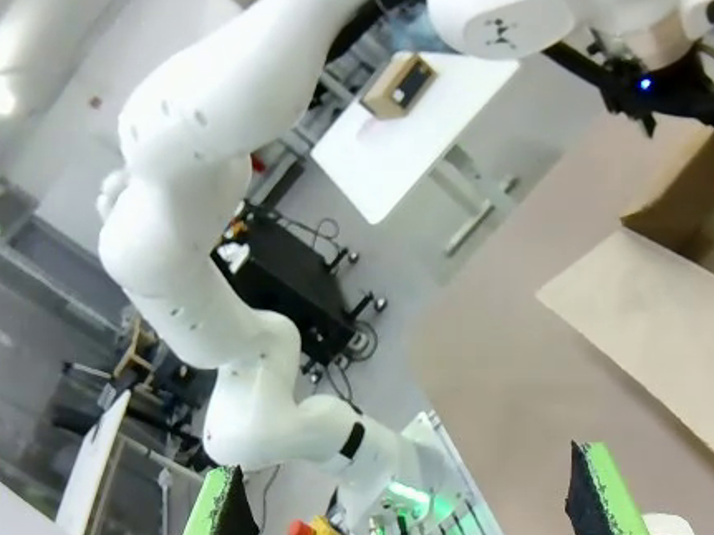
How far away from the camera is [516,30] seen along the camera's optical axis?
0.366 metres

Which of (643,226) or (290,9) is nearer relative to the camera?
(290,9)

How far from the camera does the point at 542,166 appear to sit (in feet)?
9.058

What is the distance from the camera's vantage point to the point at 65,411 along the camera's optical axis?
372.4 centimetres

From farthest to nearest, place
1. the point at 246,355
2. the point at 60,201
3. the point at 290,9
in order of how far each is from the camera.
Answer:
the point at 60,201
the point at 246,355
the point at 290,9

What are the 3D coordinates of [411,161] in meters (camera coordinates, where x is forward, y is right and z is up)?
(1.639, 0.148, 0.292)

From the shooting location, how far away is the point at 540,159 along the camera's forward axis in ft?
9.239

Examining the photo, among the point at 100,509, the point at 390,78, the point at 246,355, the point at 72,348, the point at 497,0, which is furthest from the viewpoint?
the point at 72,348

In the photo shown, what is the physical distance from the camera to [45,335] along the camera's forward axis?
4.188m

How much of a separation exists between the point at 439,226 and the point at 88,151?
3.725 meters

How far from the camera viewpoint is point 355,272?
3.625 m

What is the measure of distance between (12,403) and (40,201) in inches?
93.13

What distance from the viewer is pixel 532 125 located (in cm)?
307.1

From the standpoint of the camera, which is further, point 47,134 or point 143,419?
point 47,134

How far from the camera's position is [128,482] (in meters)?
3.498

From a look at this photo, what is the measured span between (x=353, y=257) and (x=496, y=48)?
337.9 cm

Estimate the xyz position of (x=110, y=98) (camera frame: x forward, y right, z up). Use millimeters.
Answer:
(5214, -2303, 1613)

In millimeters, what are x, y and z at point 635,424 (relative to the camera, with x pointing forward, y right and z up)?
(568, 290, -160)

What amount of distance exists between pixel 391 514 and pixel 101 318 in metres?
4.576

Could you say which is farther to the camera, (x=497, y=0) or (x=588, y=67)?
(x=588, y=67)

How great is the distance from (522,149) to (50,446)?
3403 millimetres

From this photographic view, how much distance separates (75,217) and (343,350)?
3.680 metres

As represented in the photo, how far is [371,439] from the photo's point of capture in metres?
0.873
